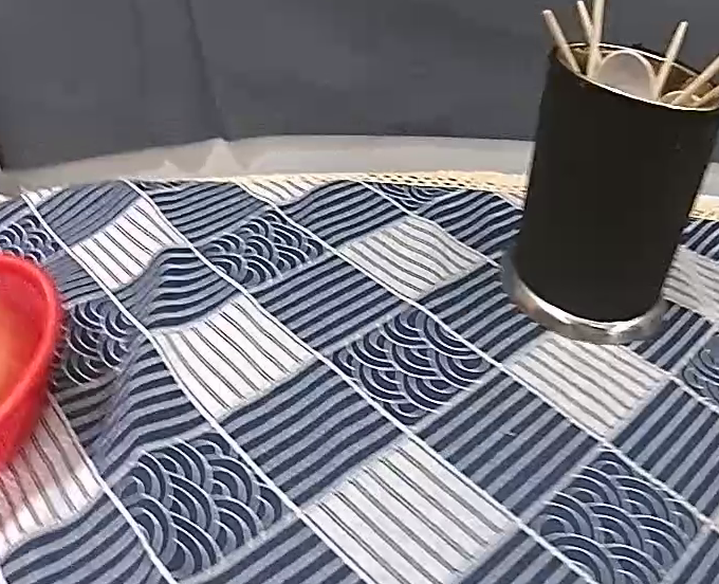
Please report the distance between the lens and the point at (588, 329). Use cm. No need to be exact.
40 cm
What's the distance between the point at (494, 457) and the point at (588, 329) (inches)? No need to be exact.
5 in
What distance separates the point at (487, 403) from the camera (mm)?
359 mm
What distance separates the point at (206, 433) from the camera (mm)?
341 mm
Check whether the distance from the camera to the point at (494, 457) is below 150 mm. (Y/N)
N
